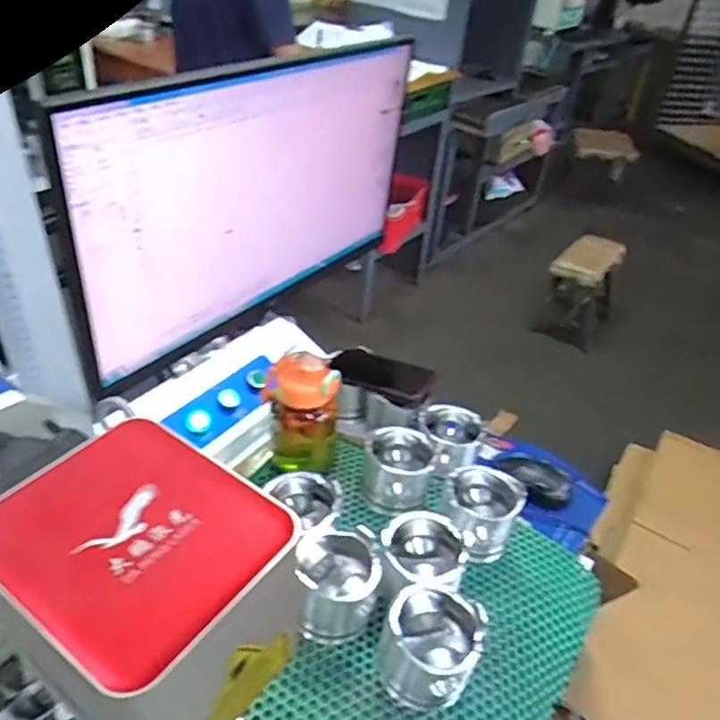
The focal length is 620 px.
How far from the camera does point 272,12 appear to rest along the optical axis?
168.0cm

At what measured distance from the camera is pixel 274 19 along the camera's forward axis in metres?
1.695

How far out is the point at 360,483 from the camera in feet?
2.738

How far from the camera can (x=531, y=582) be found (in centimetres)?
74.2

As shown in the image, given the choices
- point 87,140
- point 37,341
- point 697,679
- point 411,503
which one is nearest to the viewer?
point 87,140

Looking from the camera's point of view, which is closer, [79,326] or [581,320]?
[79,326]

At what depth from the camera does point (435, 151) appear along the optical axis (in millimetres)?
2448

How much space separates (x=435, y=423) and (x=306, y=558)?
0.312 m

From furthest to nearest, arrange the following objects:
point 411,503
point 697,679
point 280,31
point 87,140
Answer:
point 280,31 → point 697,679 → point 411,503 → point 87,140

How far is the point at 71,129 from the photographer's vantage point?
448 mm

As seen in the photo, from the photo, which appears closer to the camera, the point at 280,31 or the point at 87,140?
the point at 87,140

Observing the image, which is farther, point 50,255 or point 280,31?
point 280,31

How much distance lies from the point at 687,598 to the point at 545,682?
3.380ft

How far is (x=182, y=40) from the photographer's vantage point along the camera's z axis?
182.5cm

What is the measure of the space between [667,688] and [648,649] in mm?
83

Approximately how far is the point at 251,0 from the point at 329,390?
4.525 feet

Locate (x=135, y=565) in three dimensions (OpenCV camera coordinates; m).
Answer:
(-0.094, 0.086, 0.256)

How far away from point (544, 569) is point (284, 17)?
62.17 inches

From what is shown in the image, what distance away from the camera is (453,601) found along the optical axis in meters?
0.632

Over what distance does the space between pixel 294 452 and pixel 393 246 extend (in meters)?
1.678

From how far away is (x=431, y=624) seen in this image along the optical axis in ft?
2.059

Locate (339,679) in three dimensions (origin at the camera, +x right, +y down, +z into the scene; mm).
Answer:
(-20, 323, 622)

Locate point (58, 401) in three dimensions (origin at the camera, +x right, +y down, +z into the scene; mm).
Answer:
(-276, 38, 564)
